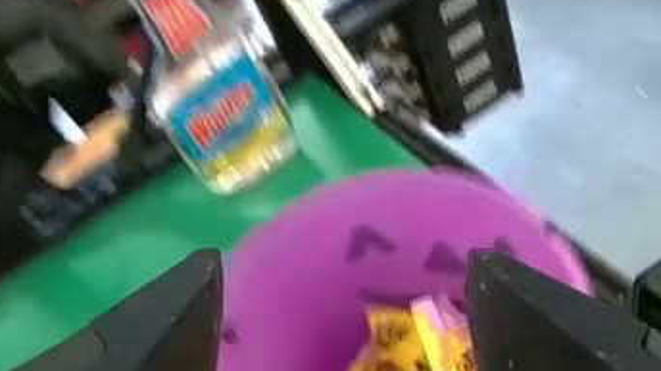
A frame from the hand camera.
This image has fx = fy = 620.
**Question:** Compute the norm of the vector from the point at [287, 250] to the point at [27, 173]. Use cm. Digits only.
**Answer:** 14.8

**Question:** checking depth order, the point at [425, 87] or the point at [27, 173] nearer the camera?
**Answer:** point at [27, 173]

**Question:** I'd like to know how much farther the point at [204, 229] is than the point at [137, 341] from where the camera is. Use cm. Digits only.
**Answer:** 47.1

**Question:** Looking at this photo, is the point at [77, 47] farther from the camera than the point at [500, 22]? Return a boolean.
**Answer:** False

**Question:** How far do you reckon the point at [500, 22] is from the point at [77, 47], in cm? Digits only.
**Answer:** 59.5

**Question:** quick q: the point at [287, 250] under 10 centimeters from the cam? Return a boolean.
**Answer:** False

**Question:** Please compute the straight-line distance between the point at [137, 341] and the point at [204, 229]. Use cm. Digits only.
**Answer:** 48.0

